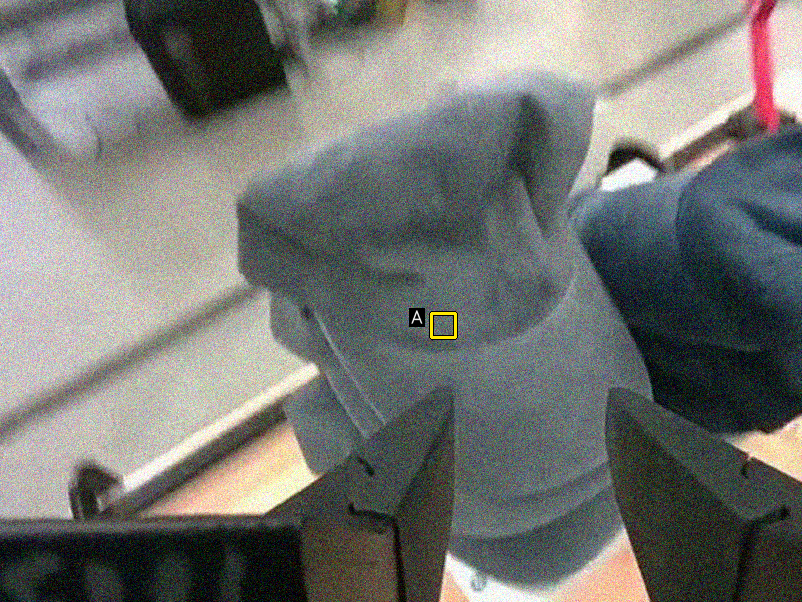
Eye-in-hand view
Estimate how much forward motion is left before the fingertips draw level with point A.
149 mm ahead.
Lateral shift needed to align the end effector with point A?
About 30 mm left, I think.
